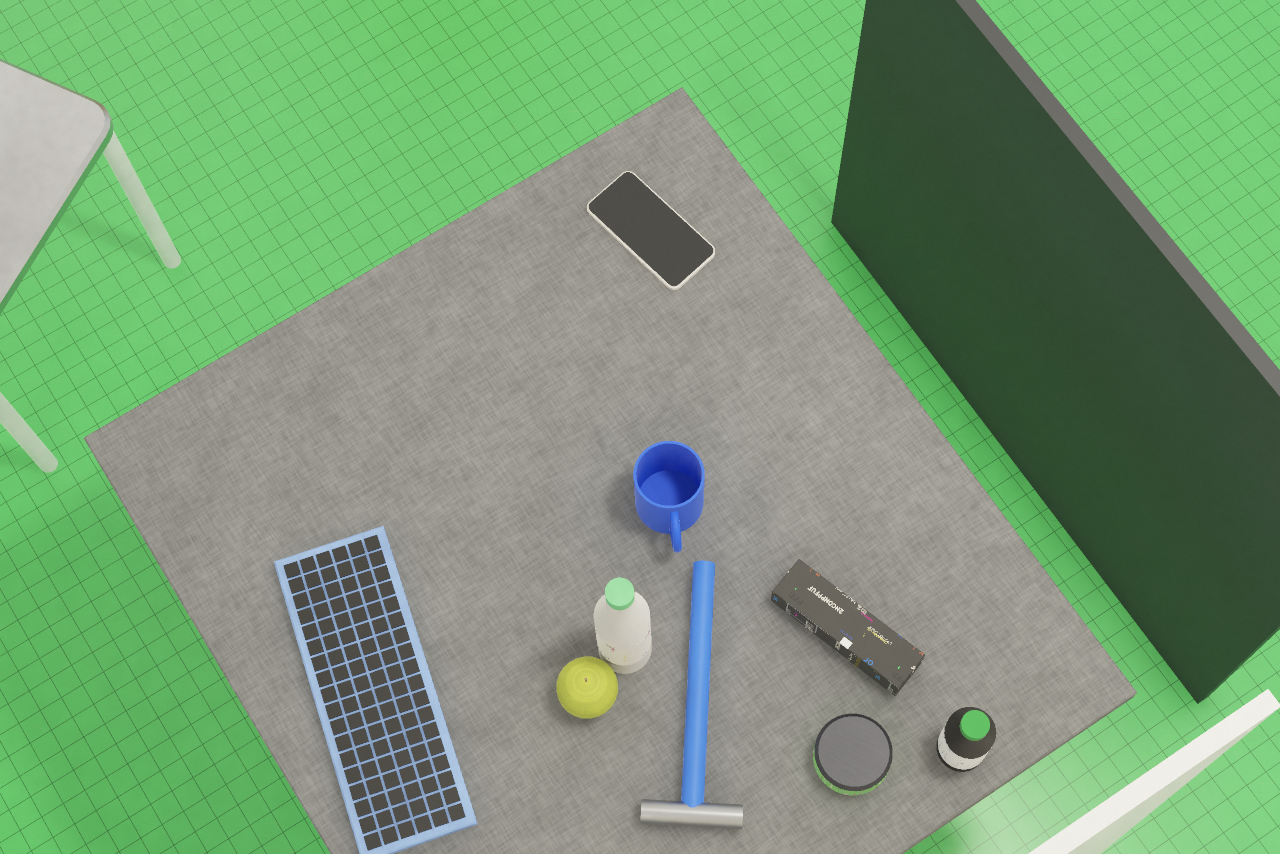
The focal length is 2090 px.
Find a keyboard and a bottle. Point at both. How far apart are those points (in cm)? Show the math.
Keyboard: at (374, 694), depth ≈ 232.0 cm
Bottle: at (966, 739), depth ≈ 220.0 cm
Gap in the image plane ≈ 63.8 cm
Depth gap = 232.0 - 220.0 = 12.0 cm
Distance = sqrt(gap in the image plane^2 + depth gap^2) = sqrt(63.8^2 + 12.0^2) = 64.9 cm
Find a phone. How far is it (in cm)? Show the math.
Pixel: (651, 230)
Opposite edges: (606, 188), (696, 272)
Size in the image = sqrt((696 - 606)^2 + (272 - 188)^2) = 123 px
Real size ≈ 15.4 cm
Distance = focal length * real size / size in the image = 2090 * 15.4 / 123 = 261.7 cm
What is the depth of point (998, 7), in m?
3.471
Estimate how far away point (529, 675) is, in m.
2.339
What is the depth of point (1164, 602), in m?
2.954
